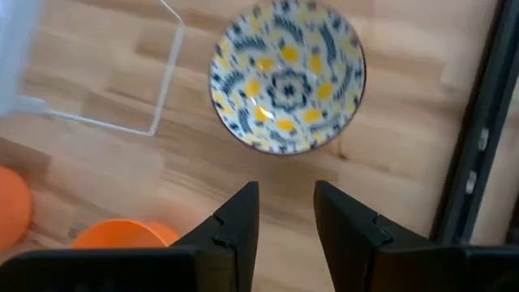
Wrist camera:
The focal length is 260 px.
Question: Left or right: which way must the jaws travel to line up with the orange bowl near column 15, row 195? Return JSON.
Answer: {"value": "left"}

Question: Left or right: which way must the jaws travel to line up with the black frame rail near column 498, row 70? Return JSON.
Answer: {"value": "right"}

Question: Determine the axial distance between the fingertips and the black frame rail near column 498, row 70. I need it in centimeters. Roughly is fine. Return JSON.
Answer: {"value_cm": 13}

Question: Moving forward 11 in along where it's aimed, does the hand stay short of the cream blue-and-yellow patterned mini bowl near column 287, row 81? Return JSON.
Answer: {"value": false}

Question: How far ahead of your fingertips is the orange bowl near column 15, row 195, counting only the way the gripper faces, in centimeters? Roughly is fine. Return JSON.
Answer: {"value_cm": 15}

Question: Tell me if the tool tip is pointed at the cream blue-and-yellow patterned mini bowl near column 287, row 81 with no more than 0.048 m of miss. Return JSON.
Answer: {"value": true}

